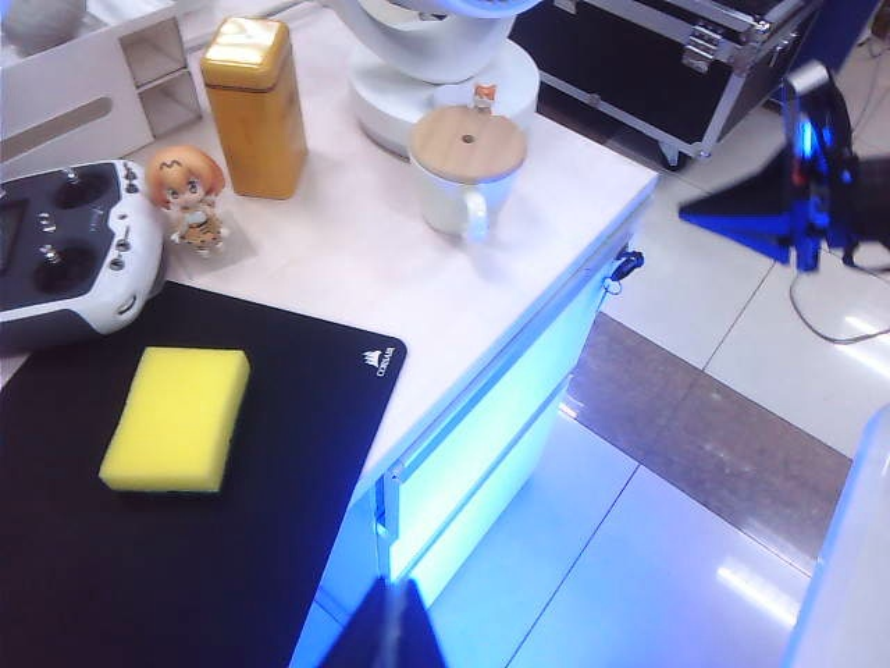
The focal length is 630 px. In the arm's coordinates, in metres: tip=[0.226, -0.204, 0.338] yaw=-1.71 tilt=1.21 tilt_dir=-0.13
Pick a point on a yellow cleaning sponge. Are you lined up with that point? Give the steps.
Yellow cleaning sponge: at (168, 446)
Going straight down, the gripper lands: below the image
Gap right in the image ≈ -0.177 m
Gap up in the image ≈ 0.173 m
Image right, in the arm's axes = (cos(yaw), sin(yaw)) = (cos(-1.71), sin(-1.71)) = (-0.139, -0.990)
Image up, in the arm's axes = (-sin(yaw), cos(yaw)) = (0.990, -0.139)
Move = gap right × image right + gap up × image up = -0.177 × (-0.139, -0.990) + 0.173 × (0.990, -0.139) = (0.196, 0.151) m
Target = tip + move = (0.226, -0.204) + (0.196, 0.151) = (0.422, -0.053) m
Distance to move = √(0.196² + 0.151²) = 0.247 m
Lined up (within 0.02 m)? 0.247 ≥ 0.02, so no
